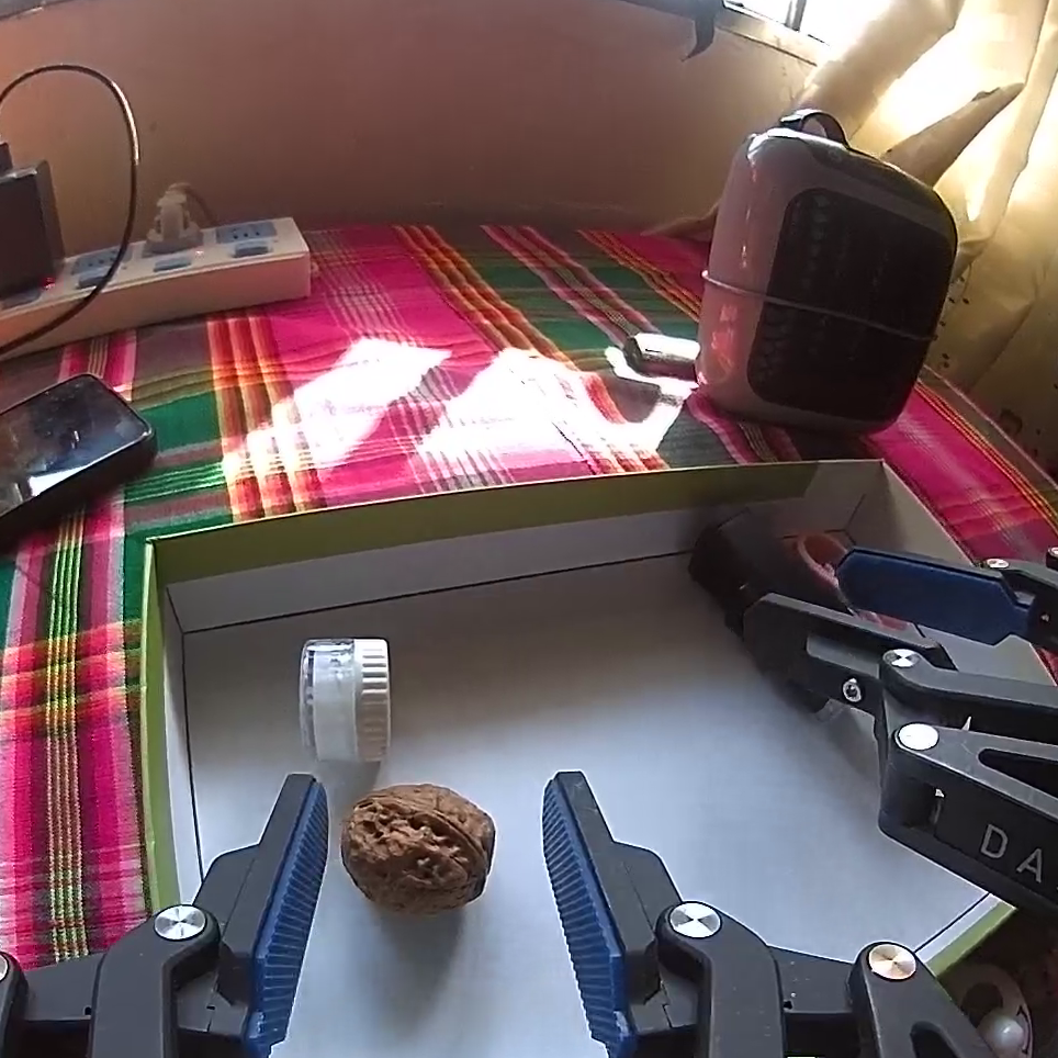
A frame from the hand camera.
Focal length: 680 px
Estimate the walnut at (417, 846)'s real width, not how big it looks in the image. Give it in centimetres. Reply in plain English.
The walnut at (417, 846) measures 2.9 centimeters across.
Estimate the small white jar at (344, 673)'s real width, not how big it looks in the image. Give it in centimetres. Reply in plain English.
The small white jar at (344, 673) measures 1.8 centimeters across.
the depth at the small white jar at (344, 673)? Give it in centimetres. Reply in plain English.
In this image, the depth of the small white jar at (344, 673) is roughly 13.9 centimeters.
How much does the small white jar at (344, 673) measure along its longest side? Give it in centimetres. Reply in plain English.
The overall length of the small white jar at (344, 673) works out to 2.6 centimeters.
Which is further off, the walnut at (417, 846) or the black phone at (63, 446)? Reply in plain English.
Given the walnut at (417, 846) and the black phone at (63, 446), the farther one from the lens is the black phone.
